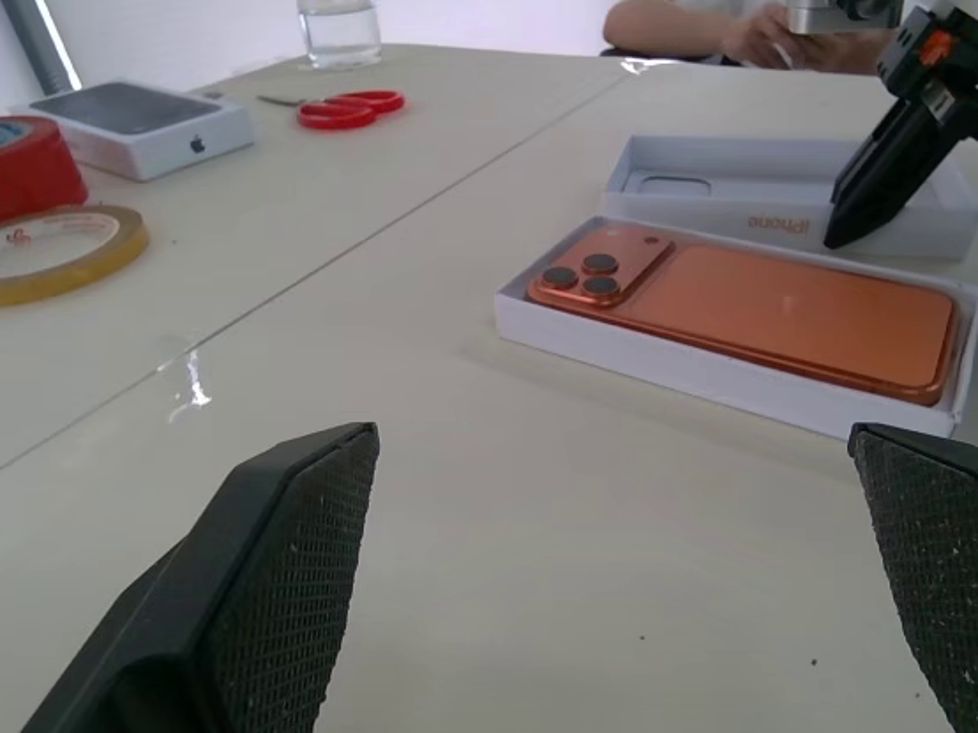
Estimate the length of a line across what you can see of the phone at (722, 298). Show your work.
Physical span ~ 15.7 cm
Endpoints: (557, 259), (952, 353)
Span in the image = sqrt((952 - 557)**2 + (353 - 259)**2) = 406 px
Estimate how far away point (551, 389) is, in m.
0.268
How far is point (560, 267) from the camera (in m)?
0.295
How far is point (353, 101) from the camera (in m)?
0.584
